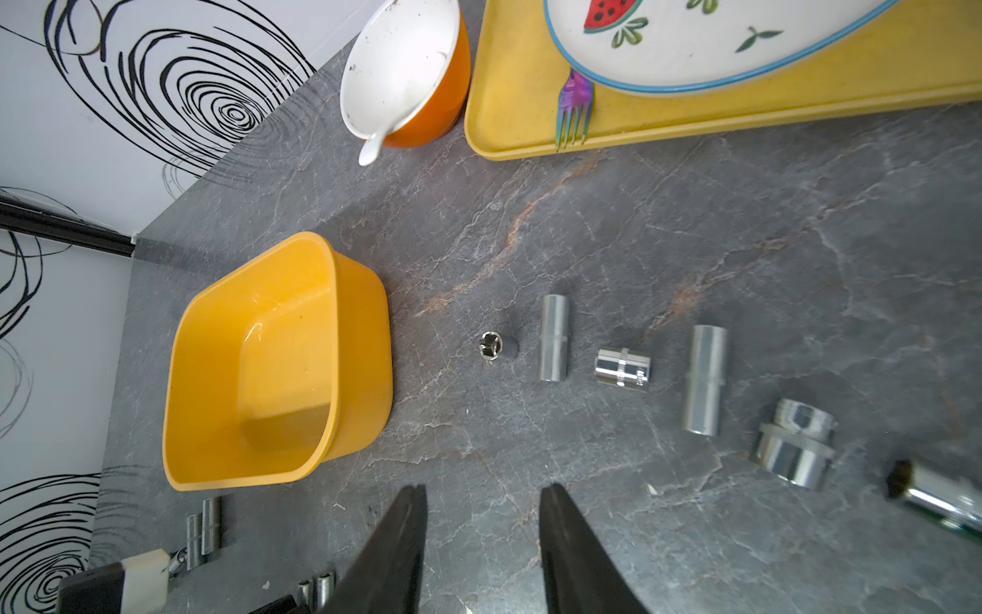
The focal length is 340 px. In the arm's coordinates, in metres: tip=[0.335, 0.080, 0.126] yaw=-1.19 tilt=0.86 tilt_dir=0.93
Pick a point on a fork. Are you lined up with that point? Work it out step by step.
Fork: at (578, 90)
Going straight down, the gripper lands at: (590, 448)
Gap right in the image ≈ 0.008 m, ignoring height (the point only appears left of the landing spot because of the viewpoint)
Gap up in the image ≈ 0.212 m
Image right, in the arm's axes = (cos(yaw), sin(yaw)) = (cos(-1.19), sin(-1.19)) = (0.372, -0.928)
Image up, in the arm's axes = (-sin(yaw), cos(yaw)) = (0.928, 0.372)
Move = gap right × image right + gap up × image up = 0.008 × (0.372, -0.928) + 0.212 × (0.928, 0.372) = (0.200, 0.071) m
New position = tip + move = (0.335, 0.080) + (0.200, 0.071) = (0.535, 0.151) m
Distance to move = √(0.200² + 0.071²) = 0.212 m
Lined up (within 0.02 m)? 0.212 ≥ 0.02, so no
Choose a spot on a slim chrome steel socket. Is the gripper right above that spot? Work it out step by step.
Slim chrome steel socket: at (707, 363)
Going straight down, the gripper lands at: (590, 448)
Gap right in the image ≈ 0.060 m
Gap up in the image ≈ 0.042 m
Image right, in the arm's axes = (cos(yaw), sin(yaw)) = (cos(-1.19), sin(-1.19)) = (0.372, -0.928)
Image up, in the arm's axes = (-sin(yaw), cos(yaw)) = (0.928, 0.372)
Move = gap right × image right + gap up × image up = 0.060 × (0.372, -0.928) + 0.042 × (0.928, 0.372) = (0.061, -0.040) m
New position = tip + move = (0.335, 0.080) + (0.061, -0.040) = (0.396, 0.040) m
Distance to move = √(0.061² + (-0.040)²) = 0.073 m
Lined up (within 0.02 m)? 0.073 ≥ 0.02, so no
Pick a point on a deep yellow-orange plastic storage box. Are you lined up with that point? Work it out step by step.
Deep yellow-orange plastic storage box: at (281, 359)
Going straight down, the gripper lands at: (590, 448)
Gap right in the image ≈ -0.302 m
Gap up in the image ≈ 0.058 m
Image right, in the arm's axes = (cos(yaw), sin(yaw)) = (cos(-1.19), sin(-1.19)) = (0.372, -0.928)
Image up, in the arm's axes = (-sin(yaw), cos(yaw)) = (0.928, 0.372)
Move = gap right × image right + gap up × image up = -0.302 × (0.372, -0.928) + 0.058 × (0.928, 0.372) = (-0.059, 0.302) m
New position = tip + move = (0.335, 0.080) + (-0.059, 0.302) = (0.276, 0.382) m
Distance to move = √((-0.059)² + 0.302²) = 0.308 m
Lined up (within 0.02 m)? 0.308 ≥ 0.02, so no
